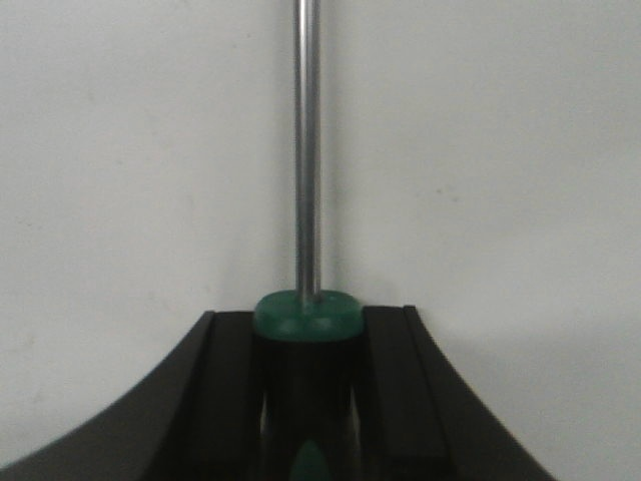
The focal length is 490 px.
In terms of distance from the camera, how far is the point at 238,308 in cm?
11.8

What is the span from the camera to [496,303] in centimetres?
12.3

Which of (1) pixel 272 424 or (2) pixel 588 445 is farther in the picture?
(2) pixel 588 445

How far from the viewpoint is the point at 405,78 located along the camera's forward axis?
110mm

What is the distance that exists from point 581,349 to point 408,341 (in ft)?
0.177

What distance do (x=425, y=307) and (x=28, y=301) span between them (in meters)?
0.096

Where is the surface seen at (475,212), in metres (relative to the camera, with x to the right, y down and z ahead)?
(0.039, -0.002, 0.116)

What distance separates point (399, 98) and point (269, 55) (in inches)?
1.18

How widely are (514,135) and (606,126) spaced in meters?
0.019

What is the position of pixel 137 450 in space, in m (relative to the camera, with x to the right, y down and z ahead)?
(-0.021, 0.029, 0.062)

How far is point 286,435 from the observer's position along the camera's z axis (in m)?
0.097

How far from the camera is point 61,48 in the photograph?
11.1 centimetres

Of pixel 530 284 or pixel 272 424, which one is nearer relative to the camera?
pixel 272 424

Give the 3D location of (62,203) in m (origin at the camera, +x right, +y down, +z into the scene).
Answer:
(-0.059, -0.004, 0.120)

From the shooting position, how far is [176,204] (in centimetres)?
11.8

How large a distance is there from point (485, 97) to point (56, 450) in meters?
0.102

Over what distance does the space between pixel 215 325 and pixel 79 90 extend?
0.062 meters

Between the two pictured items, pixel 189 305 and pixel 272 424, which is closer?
pixel 272 424

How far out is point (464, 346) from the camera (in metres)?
0.116

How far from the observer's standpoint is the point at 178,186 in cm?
11.7

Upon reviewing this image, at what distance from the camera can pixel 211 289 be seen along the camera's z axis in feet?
0.388
